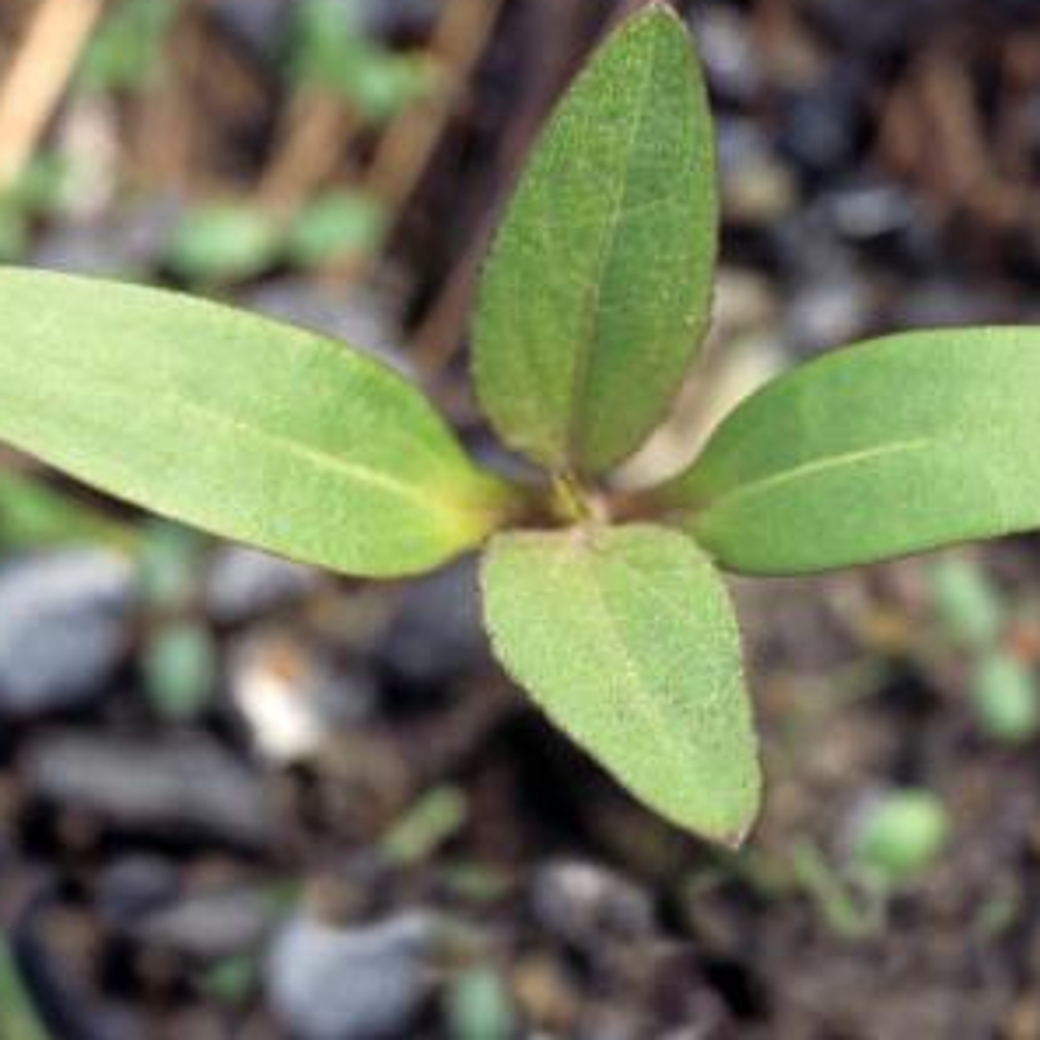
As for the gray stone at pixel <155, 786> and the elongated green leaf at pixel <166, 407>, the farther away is the gray stone.
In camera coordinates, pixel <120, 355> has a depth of 111 millimeters.
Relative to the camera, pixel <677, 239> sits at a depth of 114 millimeters.
